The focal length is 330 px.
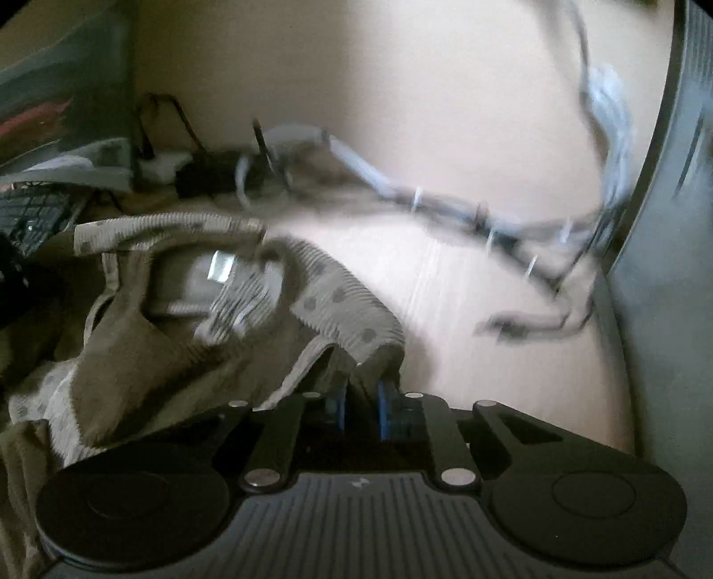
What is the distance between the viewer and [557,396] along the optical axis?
18.6 cm

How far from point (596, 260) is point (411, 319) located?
0.659ft

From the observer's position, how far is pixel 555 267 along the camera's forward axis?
266 millimetres

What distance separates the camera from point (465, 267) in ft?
0.909

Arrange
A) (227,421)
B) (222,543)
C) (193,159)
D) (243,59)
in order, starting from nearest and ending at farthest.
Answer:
(222,543), (227,421), (243,59), (193,159)

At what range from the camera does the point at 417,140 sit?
0.303 meters

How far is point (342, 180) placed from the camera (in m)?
0.341

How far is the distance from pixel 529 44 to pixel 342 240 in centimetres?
26.1

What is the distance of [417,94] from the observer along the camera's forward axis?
0.274m

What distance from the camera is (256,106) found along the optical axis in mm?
332

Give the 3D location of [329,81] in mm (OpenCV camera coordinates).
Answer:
(-33, -231, 290)

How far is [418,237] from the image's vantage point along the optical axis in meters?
0.306

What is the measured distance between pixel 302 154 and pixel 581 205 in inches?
11.27

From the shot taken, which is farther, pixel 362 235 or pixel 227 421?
pixel 362 235

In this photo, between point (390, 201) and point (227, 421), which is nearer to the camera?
point (227, 421)

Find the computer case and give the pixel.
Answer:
(669,223)

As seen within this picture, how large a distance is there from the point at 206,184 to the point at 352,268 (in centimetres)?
22.9

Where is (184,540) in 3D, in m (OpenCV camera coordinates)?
(-0.027, 0.036, 0.036)
